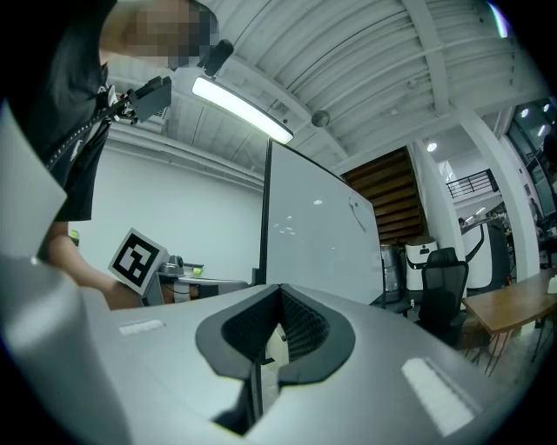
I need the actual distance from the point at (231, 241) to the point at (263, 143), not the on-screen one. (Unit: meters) 1.62
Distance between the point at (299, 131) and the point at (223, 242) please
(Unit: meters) 2.00
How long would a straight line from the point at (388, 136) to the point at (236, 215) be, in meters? 2.63
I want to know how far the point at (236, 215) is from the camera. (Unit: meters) 2.21
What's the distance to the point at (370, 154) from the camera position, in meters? 1.57
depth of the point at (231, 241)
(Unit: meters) 2.04
